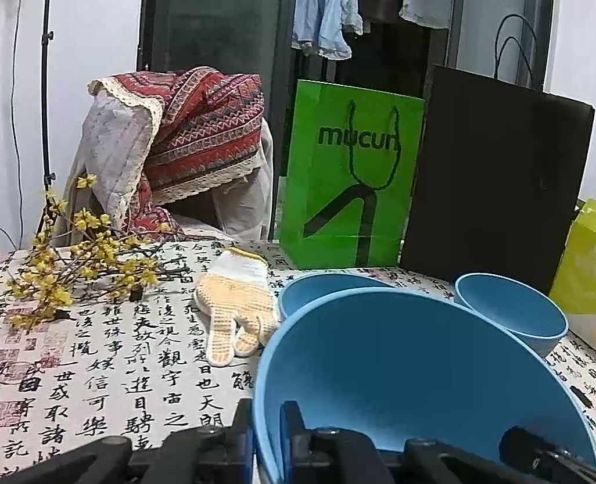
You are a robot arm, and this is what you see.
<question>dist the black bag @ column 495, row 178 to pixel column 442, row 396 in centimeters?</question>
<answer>About 49.0cm.</answer>
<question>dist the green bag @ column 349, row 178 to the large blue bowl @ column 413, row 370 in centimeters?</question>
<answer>About 43.9cm.</answer>
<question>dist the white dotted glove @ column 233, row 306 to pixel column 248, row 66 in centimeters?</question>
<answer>About 175.0cm.</answer>
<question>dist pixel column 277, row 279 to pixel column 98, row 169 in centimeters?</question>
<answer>About 59.6cm.</answer>
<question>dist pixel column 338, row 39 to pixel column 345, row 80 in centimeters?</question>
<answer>About 83.5cm.</answer>
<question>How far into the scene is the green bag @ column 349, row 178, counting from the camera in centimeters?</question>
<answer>Approximately 61.5cm.</answer>
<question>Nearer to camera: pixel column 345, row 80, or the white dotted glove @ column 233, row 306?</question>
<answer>The closer one is the white dotted glove @ column 233, row 306.</answer>
